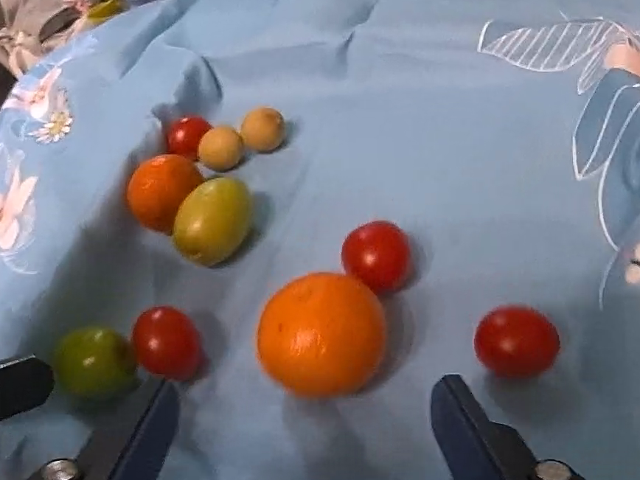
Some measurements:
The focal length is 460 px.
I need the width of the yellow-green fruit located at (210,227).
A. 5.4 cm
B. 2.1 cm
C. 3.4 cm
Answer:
C.
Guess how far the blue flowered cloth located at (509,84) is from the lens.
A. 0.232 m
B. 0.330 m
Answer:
A.
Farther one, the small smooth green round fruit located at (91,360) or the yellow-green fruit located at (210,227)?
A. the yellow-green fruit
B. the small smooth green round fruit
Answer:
A.
